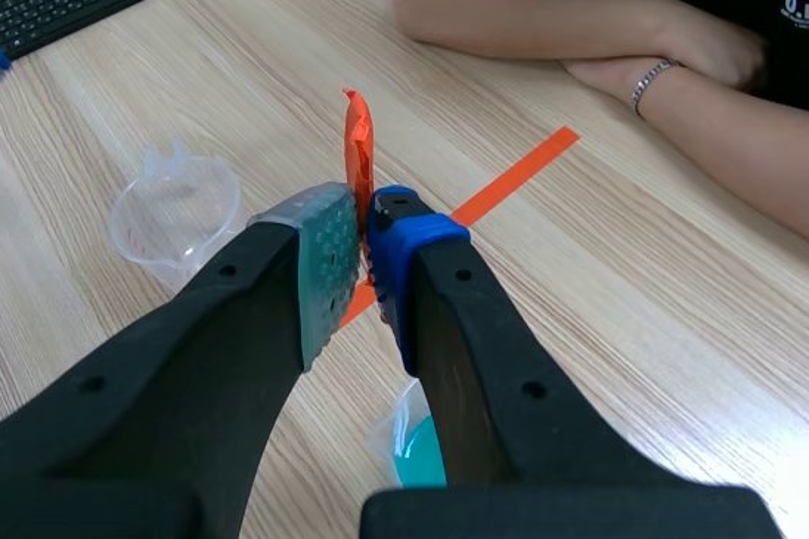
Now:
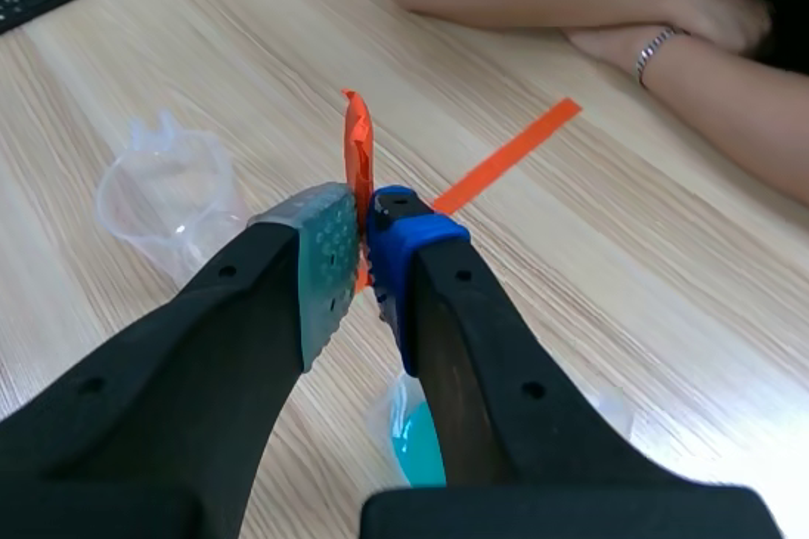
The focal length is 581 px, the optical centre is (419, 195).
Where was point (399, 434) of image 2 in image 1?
[401, 453]
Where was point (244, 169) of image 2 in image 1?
[251, 192]
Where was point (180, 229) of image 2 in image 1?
[189, 251]
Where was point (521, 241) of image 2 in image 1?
[520, 266]
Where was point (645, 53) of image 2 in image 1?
[642, 84]
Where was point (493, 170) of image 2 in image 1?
[493, 196]
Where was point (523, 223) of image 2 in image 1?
[522, 248]
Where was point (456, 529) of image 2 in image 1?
on the gripper
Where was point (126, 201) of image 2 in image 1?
[137, 223]
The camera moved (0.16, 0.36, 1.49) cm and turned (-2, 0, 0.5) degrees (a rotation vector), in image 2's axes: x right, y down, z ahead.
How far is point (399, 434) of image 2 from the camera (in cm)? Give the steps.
Match in image 1: (401, 453)
Lens distortion: small
Corrected for the turn = (401, 453) rotated by (2, 0, -0.5) degrees = (403, 429)
Parallax in y = 429 - 434 = -5 px, too small to triangulate
Depth ~ 36.1 cm
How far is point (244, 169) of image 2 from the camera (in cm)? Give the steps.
Match in image 1: (251, 192)
Lens distortion: small
Corrected for the turn = (251, 192) rotated by (2, 0, -0.5) degrees = (251, 173)
Parallax in x = 251 - 244 = 7 px, too small to triangulate
Depth ~ 50.7 cm
